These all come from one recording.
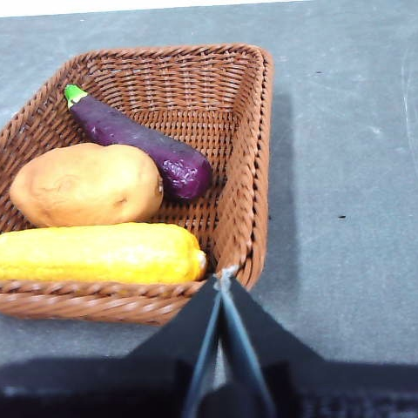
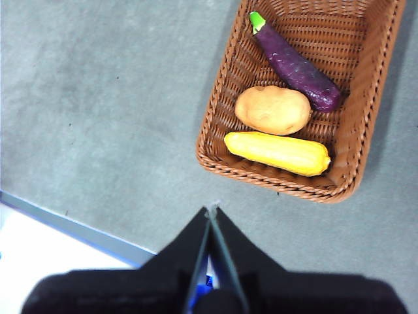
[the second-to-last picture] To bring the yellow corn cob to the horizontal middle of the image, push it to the right.
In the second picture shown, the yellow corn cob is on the right.
